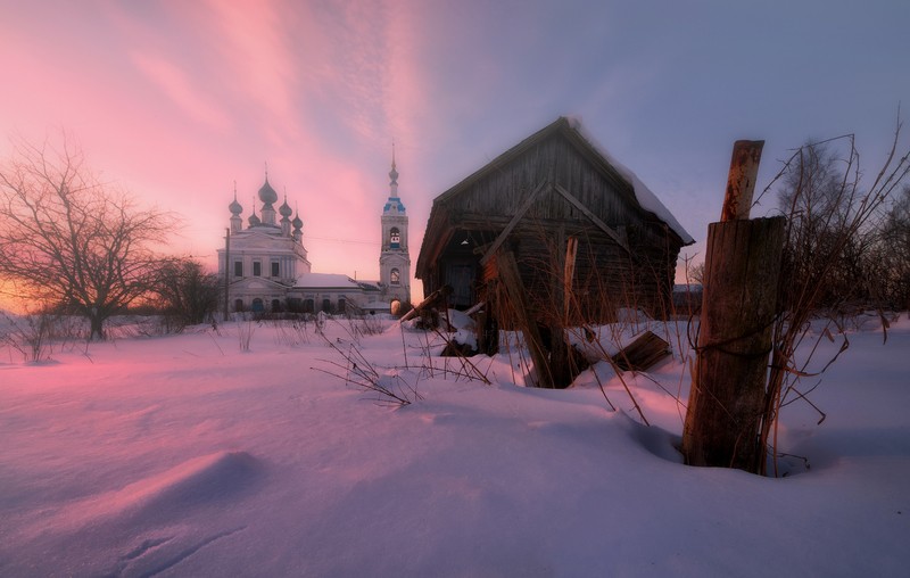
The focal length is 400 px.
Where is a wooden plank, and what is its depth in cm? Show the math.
Position in the image: (524, 316)
Edge pixels: (502, 252), (548, 387)
Size in the image = √((548 − 502)² + (387 − 252)²) = 143 px
True size ≈ 124.3 cm
Distance from the camera = focal length × true size ÷ size in the image = 400 × 124.3 ÷ 143 = 347.7 cm
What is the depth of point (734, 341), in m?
2.189
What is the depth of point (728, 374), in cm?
222.2
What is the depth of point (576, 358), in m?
3.649
